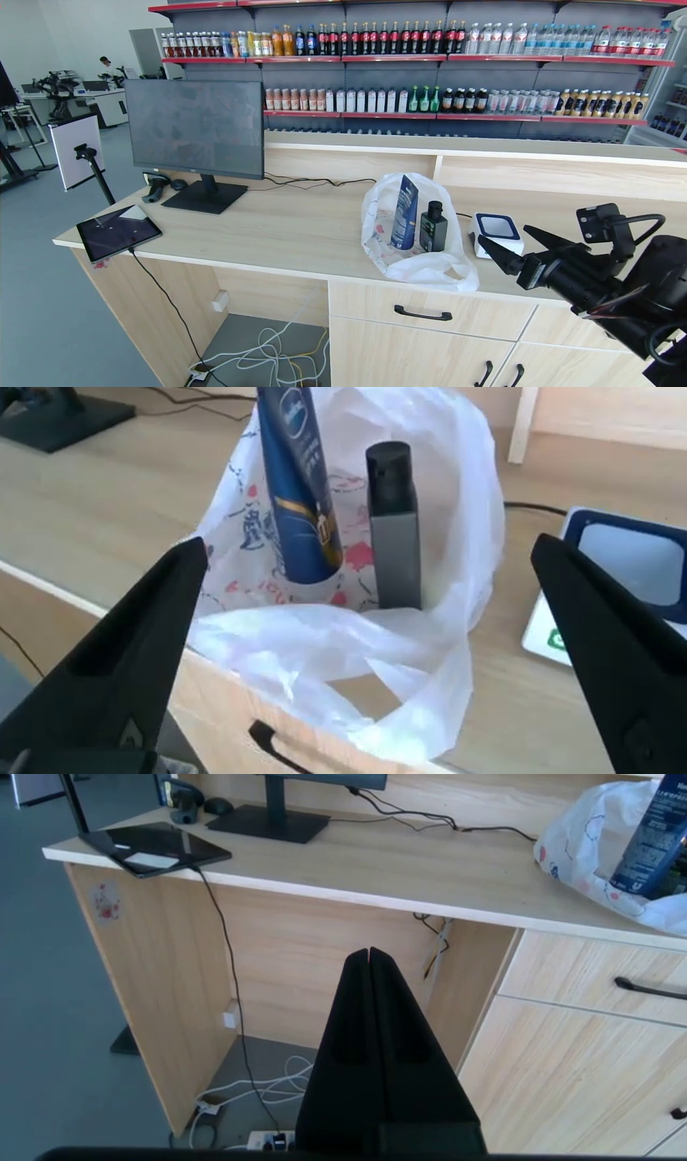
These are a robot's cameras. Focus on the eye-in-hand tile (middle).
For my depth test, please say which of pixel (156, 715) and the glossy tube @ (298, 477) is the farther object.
glossy tube @ (298, 477)
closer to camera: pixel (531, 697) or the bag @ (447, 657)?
bag @ (447, 657)
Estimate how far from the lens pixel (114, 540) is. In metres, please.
0.438
